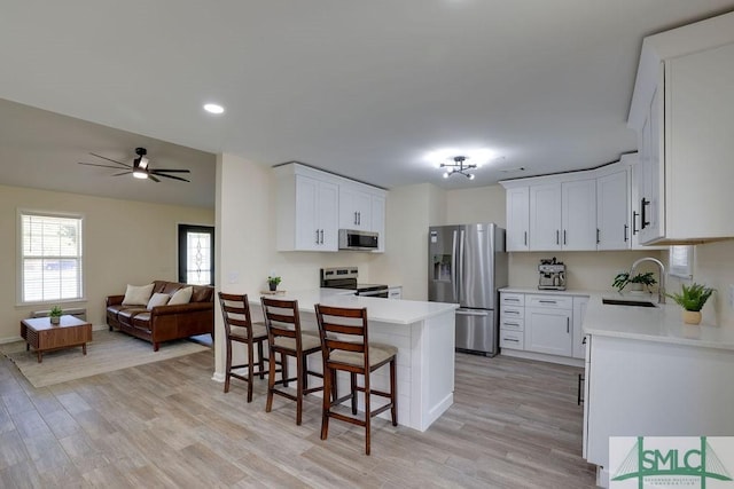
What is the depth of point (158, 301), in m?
5.59
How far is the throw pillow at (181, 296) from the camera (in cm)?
541.0
